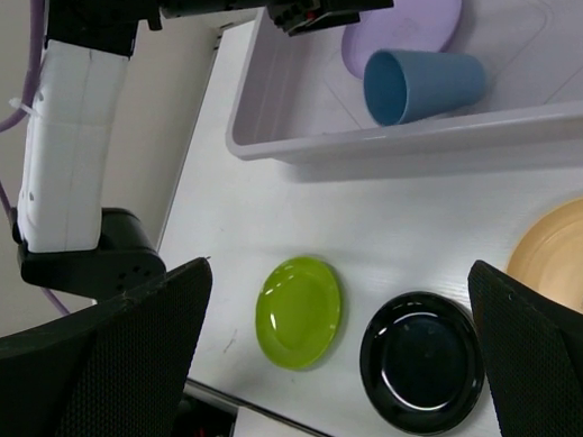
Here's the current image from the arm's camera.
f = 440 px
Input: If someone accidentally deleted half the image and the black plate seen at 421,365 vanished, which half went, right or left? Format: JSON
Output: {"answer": "right"}
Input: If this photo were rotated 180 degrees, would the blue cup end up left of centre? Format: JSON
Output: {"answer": "yes"}
